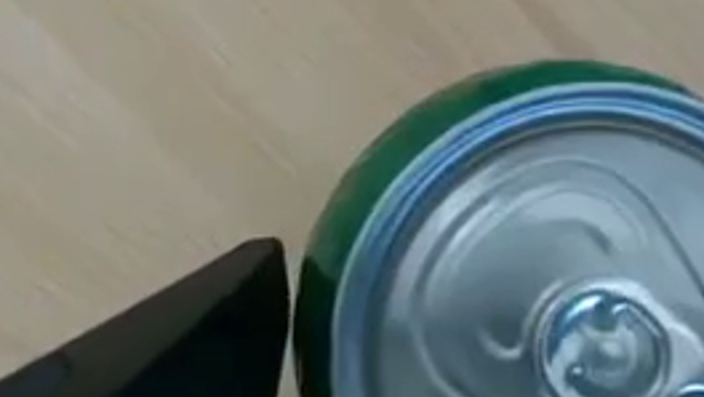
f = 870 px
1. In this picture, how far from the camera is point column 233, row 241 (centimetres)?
21.1 centimetres.
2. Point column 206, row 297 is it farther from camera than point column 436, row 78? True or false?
False.
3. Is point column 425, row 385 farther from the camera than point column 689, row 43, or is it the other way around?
Point column 689, row 43.
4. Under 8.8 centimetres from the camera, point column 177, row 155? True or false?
False.
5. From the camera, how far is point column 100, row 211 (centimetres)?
21.4 centimetres.
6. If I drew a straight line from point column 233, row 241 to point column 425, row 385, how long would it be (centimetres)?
13.2 centimetres.
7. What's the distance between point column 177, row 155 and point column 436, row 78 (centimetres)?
6.4 centimetres.
